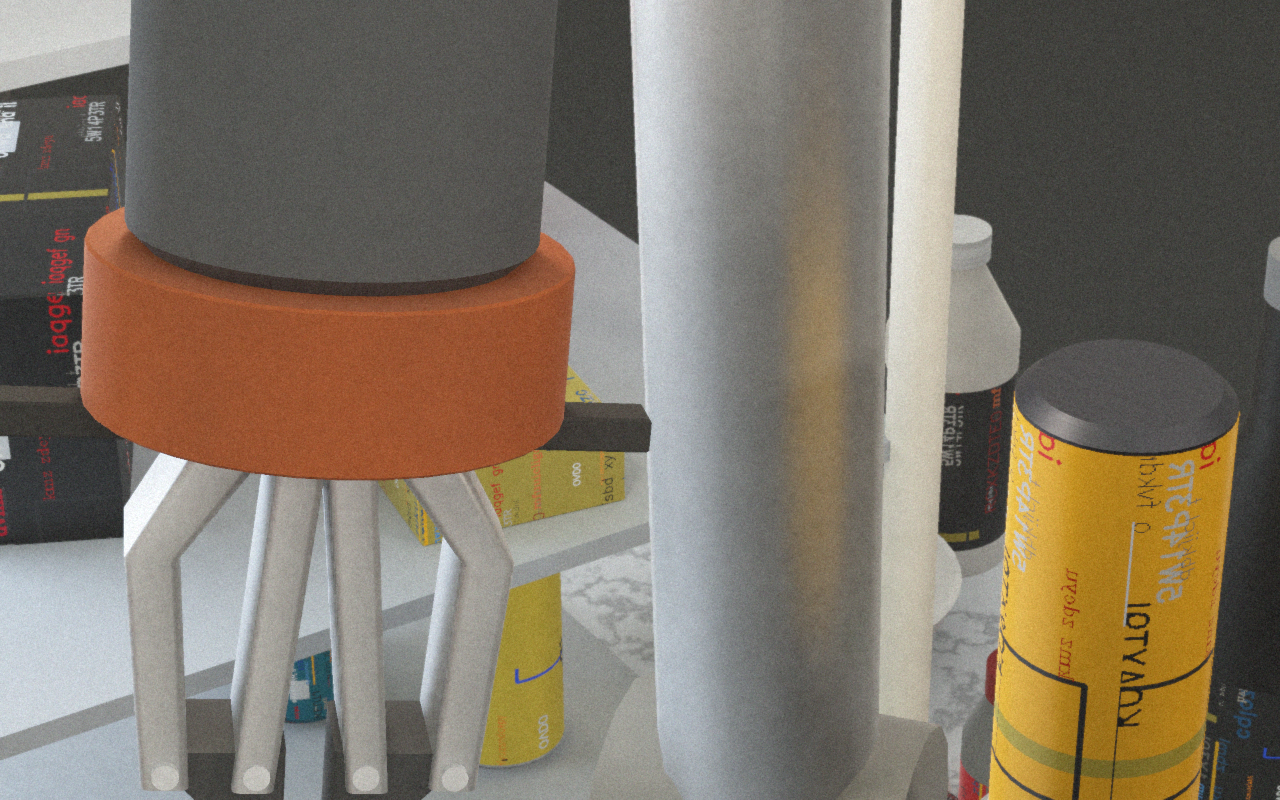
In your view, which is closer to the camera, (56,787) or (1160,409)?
(1160,409)

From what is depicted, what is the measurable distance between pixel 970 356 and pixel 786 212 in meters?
0.583

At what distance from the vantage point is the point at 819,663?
2.556 feet

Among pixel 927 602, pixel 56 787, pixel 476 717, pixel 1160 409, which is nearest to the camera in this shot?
pixel 476 717

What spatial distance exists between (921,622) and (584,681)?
9.71 inches

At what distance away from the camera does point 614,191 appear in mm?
3522

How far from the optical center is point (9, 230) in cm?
94.2

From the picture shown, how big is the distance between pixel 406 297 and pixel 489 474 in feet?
1.651

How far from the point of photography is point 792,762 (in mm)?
795

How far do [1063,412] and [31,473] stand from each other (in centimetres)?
40.0

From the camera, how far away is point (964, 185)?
3.530m

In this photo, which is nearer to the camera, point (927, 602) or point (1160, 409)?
point (1160, 409)

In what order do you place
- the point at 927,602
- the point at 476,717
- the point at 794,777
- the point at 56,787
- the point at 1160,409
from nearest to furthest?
the point at 476,717, the point at 1160,409, the point at 794,777, the point at 927,602, the point at 56,787

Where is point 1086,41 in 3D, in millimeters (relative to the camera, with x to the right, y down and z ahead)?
(619, -497, 3947)

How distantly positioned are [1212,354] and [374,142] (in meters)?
2.791

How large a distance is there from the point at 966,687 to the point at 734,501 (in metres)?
0.524

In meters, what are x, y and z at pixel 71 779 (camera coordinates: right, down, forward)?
(-0.236, 0.157, 1.180)

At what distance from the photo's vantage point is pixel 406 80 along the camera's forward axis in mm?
423

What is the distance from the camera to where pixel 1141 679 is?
0.686 m

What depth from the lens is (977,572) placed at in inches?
52.27

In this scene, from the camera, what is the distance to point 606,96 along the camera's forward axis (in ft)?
12.425

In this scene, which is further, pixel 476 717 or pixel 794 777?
pixel 794 777

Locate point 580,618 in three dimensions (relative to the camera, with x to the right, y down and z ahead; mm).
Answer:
(-27, 100, 1298)
